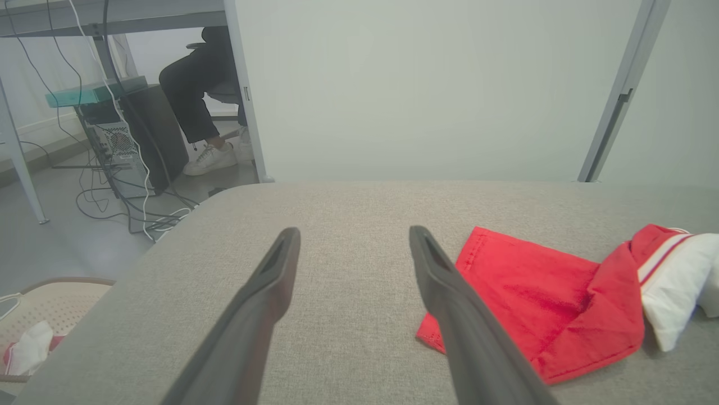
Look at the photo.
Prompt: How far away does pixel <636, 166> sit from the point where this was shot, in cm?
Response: 77.9 cm

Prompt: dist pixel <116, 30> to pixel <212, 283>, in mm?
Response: 961 mm

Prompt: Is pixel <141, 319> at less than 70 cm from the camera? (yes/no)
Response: yes

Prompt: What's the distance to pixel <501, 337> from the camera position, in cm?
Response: 6.1 cm

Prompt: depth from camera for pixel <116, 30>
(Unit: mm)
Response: 776 mm

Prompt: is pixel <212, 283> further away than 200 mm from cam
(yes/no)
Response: yes

